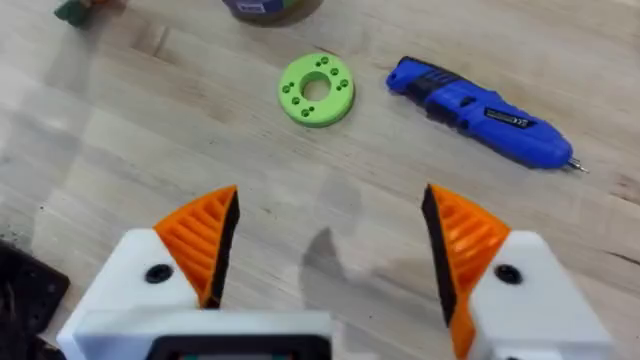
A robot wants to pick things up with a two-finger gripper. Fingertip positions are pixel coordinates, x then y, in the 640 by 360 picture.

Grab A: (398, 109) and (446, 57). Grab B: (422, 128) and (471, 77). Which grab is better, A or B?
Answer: B

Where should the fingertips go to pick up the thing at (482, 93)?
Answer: [[456, 140], [491, 87]]

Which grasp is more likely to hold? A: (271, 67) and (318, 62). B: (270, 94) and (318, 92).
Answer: B

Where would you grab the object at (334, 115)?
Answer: [[318, 93], [360, 80]]

